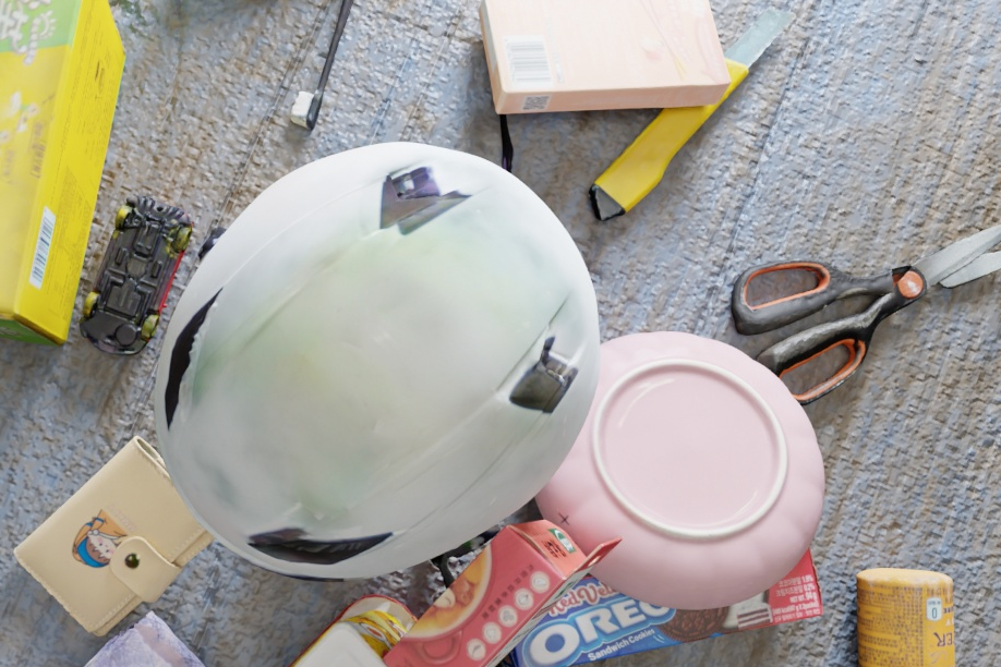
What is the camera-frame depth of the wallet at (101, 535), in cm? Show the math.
Opposite edges: (34, 579), (162, 460)
Real span parallel to the image plane ≈ 11.3 cm
Span in the image = √((162 - 34)² + (579 - 460)²) = 175 px
Focal length ≈ 1000 px
Depth = focal length · real span / span in the image = 1000 · 11.3 / 175 = 64.6 cm
